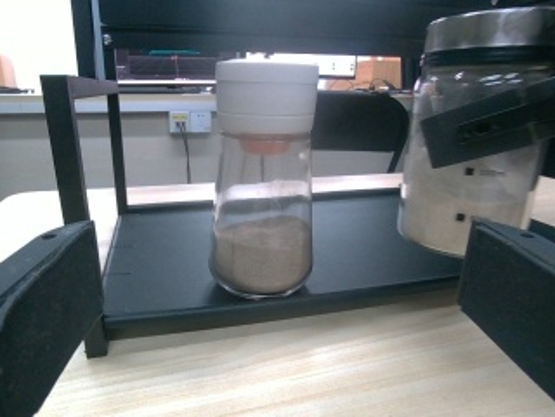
For someone standing across from the camera and looking straight back at it, is the silver lid located at (519,26) to the right or left of the jar located at (266,91)?
left
Suppose a pointer is wrongly resting on the silver lid located at (519,26) instead of the jar located at (266,91). To fix it, should it slide right or left in the picture?
left
